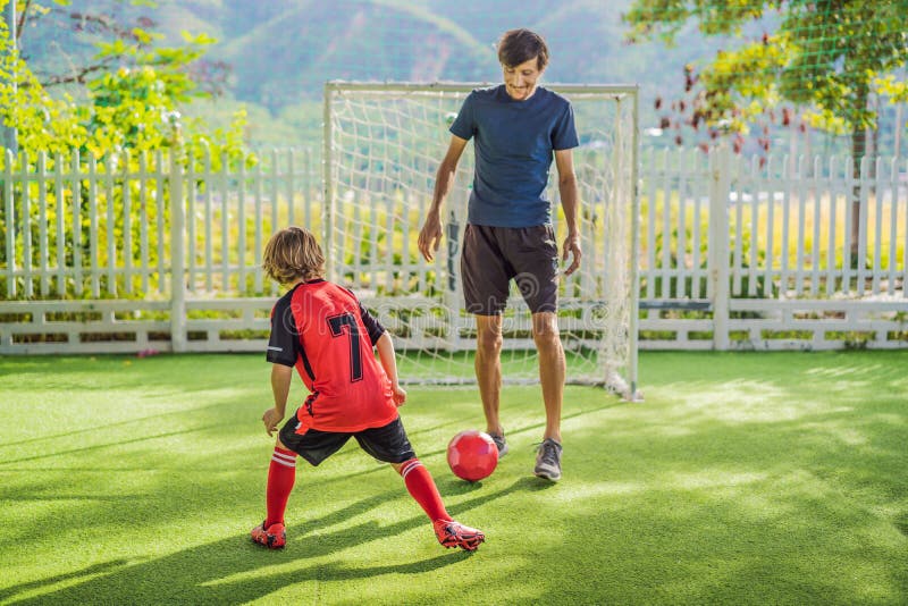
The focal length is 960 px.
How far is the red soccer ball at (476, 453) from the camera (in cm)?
357.0
